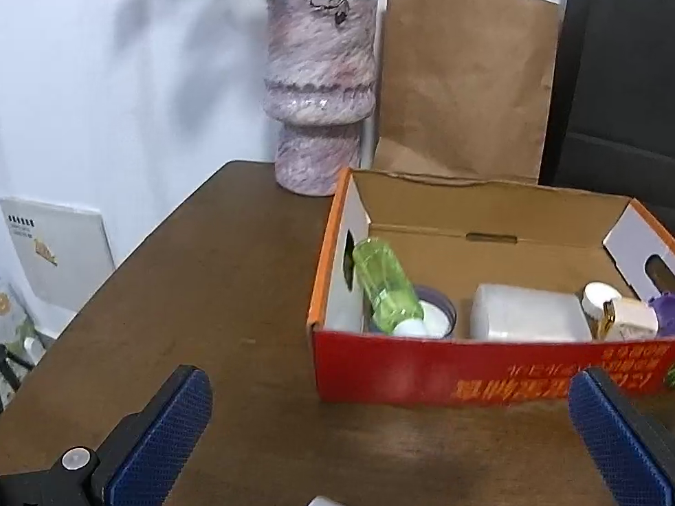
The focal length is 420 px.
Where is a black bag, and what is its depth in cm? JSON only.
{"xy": [657, 79], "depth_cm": 36.6}
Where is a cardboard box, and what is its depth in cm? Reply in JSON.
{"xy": [458, 234], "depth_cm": 44.4}
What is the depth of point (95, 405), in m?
0.225
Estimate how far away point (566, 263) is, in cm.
42.3
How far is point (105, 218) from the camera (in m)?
0.705
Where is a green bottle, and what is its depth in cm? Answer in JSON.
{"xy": [397, 309], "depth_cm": 28.4}
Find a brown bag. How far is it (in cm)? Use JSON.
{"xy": [466, 64], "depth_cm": 43.7}
